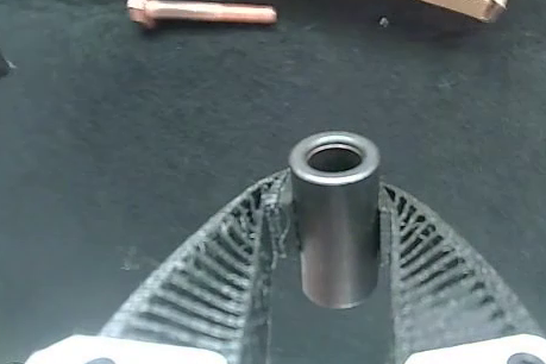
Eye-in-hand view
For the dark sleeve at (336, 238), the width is 0.7 in.
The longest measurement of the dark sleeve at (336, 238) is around 1.7 in.
